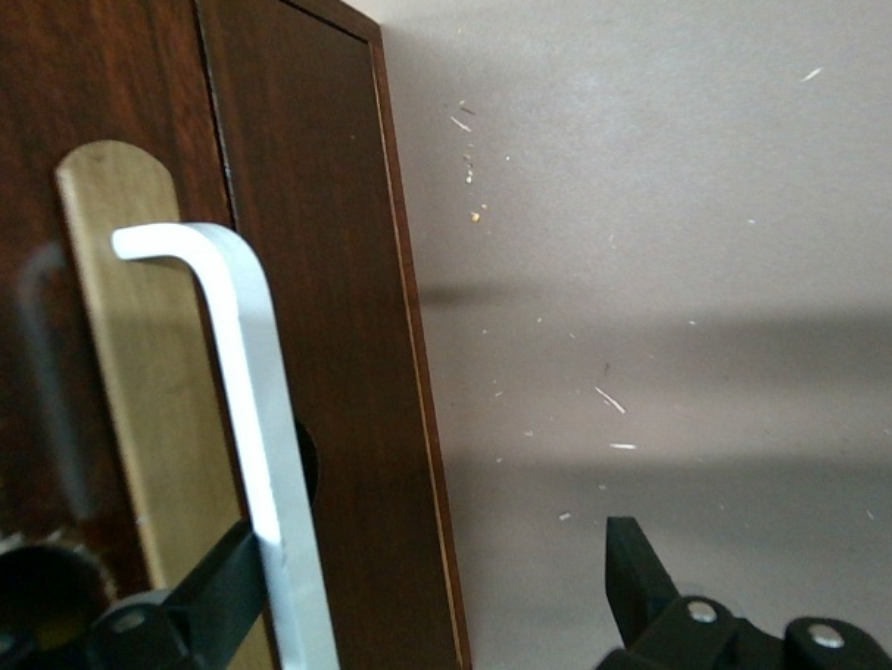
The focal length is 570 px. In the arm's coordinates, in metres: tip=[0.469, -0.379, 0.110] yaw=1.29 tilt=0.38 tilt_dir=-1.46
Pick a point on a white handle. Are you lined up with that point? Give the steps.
White handle: pixel (227, 268)
Spot straight below the gripper: (539, 401)
Gap right in the image: about -0.034 m
Gap up in the image: about 0.082 m
Image right, in the arm's axes = (cos(yaw), sin(yaw)) = (cos(1.29), sin(1.29)) = (0.277, 0.961)
Image up, in the arm's axes = (-sin(yaw), cos(yaw)) = (-0.961, 0.277)
Move = gap right * image right + gap up * image up = -0.034 * (0.277, 0.961) + 0.082 * (-0.961, 0.277) = (-0.088, -0.010) m
Goal = tip + move = (0.469, -0.379) + (-0.088, -0.010) = (0.381, -0.389) m
Length of the move = sqrt((-0.088)^2 + (-0.010)^2) = 0.089 m
Lined up (within 0.02 m)? 0.089 >= 0.02, so no
